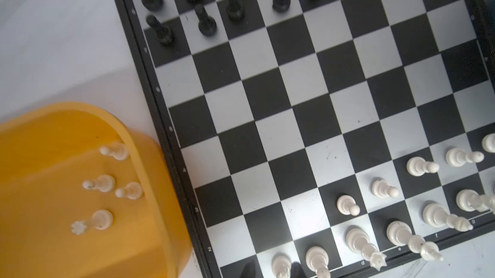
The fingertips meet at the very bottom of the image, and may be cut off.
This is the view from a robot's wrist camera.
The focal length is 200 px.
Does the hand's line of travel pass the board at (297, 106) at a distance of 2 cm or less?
No.
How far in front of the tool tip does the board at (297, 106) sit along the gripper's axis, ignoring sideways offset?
12.2 cm.
